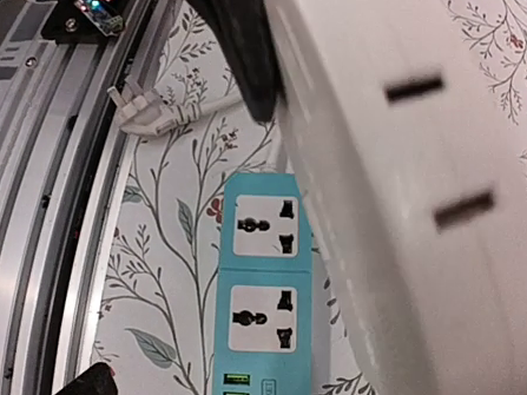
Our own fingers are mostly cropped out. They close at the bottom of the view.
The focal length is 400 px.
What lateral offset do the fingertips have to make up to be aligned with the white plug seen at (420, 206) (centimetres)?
Right by 1.1 centimetres
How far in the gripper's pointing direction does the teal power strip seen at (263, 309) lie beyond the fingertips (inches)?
3.5 inches
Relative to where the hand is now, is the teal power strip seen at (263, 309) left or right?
Left
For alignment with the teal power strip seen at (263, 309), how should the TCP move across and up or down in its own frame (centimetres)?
Left by 1.0 centimetres, down by 5.4 centimetres
